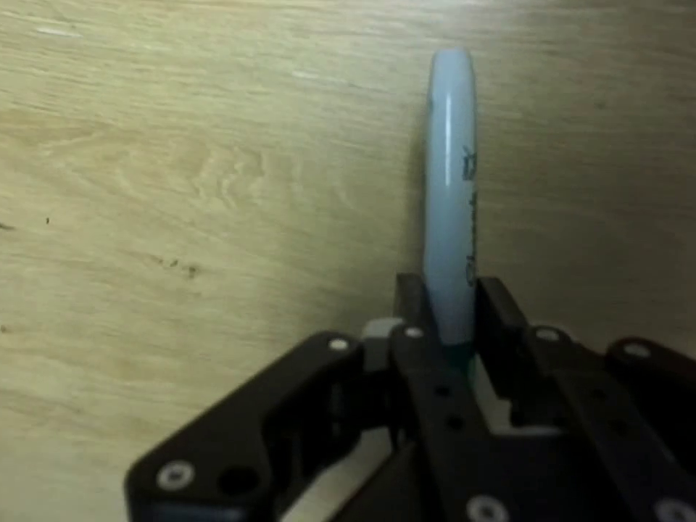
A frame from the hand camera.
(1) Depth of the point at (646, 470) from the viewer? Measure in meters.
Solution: 0.076 meters
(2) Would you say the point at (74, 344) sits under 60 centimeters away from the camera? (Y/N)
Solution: Y
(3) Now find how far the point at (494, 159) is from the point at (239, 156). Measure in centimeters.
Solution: 11.9 centimeters
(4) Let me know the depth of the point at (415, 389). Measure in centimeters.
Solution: 9.8 centimeters
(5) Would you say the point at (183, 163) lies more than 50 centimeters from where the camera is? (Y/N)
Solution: N
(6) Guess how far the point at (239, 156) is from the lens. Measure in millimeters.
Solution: 255 millimeters
